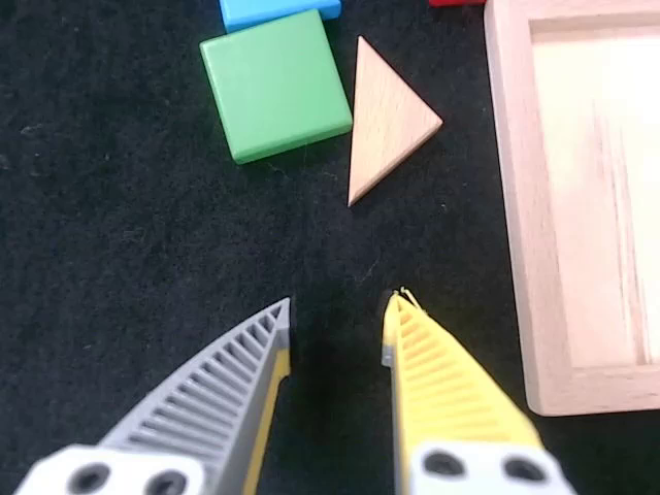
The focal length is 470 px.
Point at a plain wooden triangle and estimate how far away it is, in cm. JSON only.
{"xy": [388, 118], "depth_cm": 13.1}
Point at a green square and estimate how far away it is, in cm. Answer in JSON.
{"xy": [273, 83], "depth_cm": 13.1}
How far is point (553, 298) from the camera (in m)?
0.124
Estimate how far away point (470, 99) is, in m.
0.140
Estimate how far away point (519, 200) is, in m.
0.128
